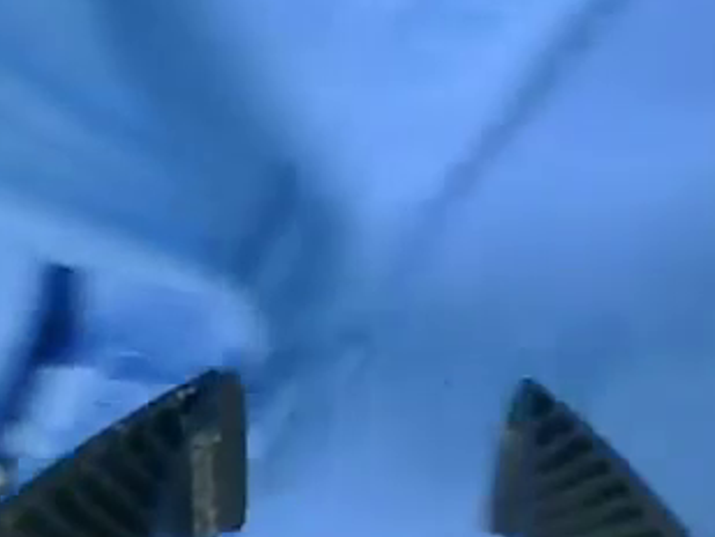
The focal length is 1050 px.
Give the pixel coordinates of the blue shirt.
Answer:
[482,28]

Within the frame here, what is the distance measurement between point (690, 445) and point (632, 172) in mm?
46

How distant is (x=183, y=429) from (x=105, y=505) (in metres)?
0.02

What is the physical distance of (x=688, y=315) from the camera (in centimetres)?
16.3

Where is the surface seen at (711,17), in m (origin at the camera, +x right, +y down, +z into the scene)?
(0.049, -0.035, 0.150)

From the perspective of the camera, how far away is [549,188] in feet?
0.51

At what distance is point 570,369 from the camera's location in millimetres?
166

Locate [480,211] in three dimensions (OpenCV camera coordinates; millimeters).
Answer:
(18, -8, 155)

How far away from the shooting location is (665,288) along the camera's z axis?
162 mm

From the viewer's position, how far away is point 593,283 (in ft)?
0.53

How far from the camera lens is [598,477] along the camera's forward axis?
11.2 cm

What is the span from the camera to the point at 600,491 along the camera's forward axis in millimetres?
110

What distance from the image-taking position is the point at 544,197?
0.508ft
